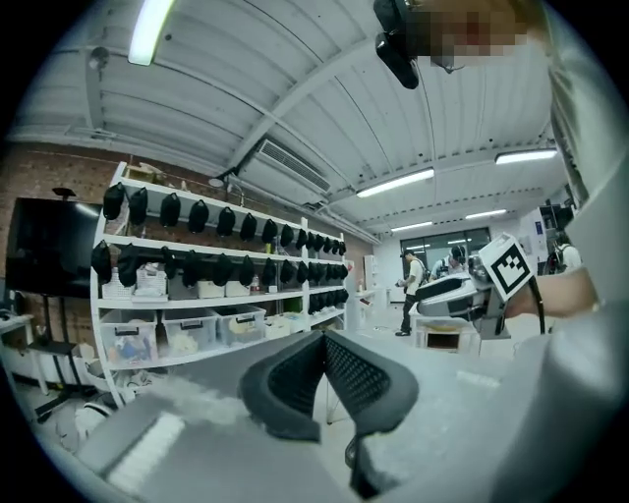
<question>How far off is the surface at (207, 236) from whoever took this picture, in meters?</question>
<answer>The surface at (207, 236) sits about 1.524 m away.</answer>
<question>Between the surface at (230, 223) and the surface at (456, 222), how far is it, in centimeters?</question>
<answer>About 641.2 cm apart.</answer>
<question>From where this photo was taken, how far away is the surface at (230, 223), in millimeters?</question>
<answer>Its depth is about 1139 mm.</answer>
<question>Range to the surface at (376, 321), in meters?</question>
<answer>I'd say 3.335 m.</answer>
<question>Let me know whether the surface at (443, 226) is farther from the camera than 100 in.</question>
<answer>Yes</answer>
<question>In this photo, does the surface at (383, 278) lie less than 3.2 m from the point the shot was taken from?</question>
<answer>No</answer>
